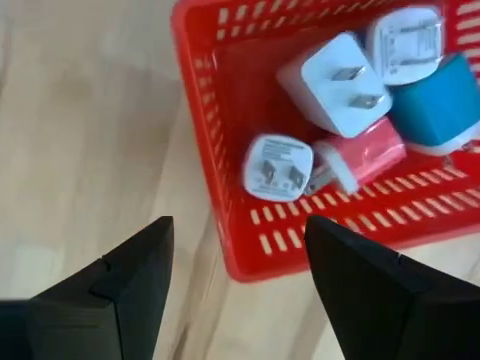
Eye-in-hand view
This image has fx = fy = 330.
Which side should I shove the red basket at (431, 201) from, right or left, so it slides out of the frame across the more distant side edge?
a) left
b) right
b

Moving the red basket at (431, 201) the greatest distance sideways to touch a side border, which border, left or right, would it touch?
a) right
b) left
b

Where would you grab the white adapter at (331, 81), its right or left side, to pull it in toward the middle of the image?
a) right
b) left
b

For a narrow frame that holds only half the photo, right or left, which half should go in so the white adapter is excluded?
a) left
b) right
a

